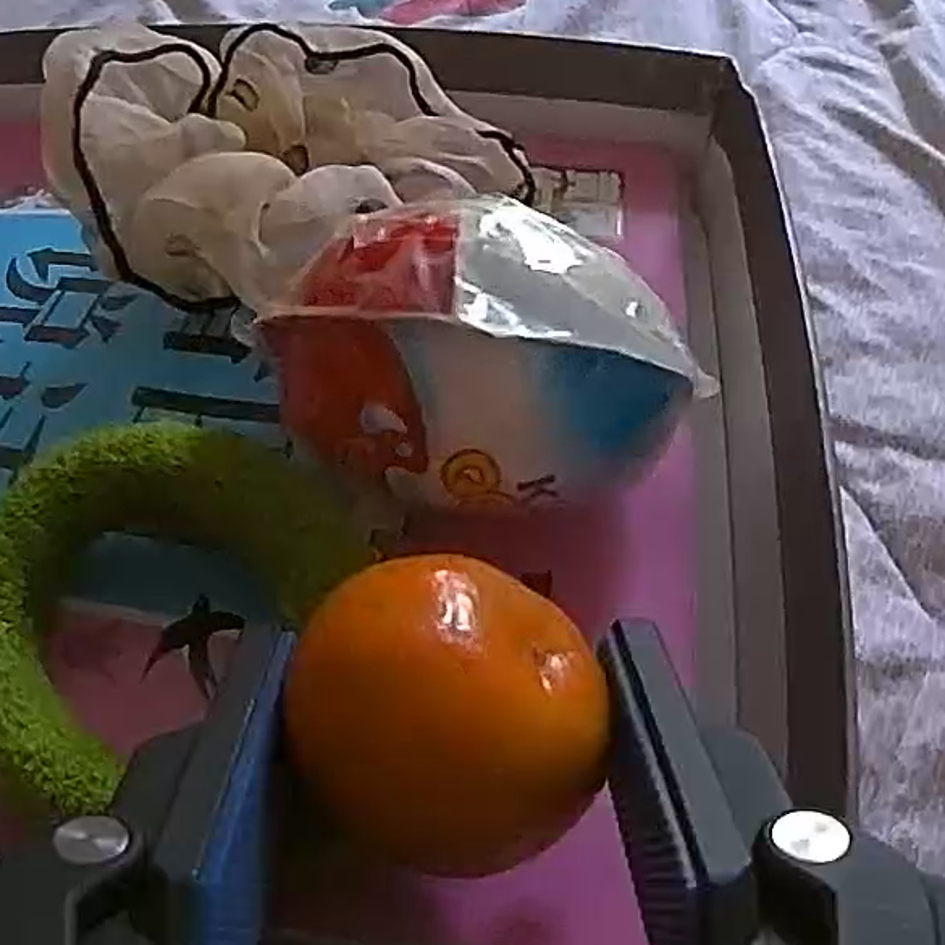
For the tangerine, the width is 4 cm.
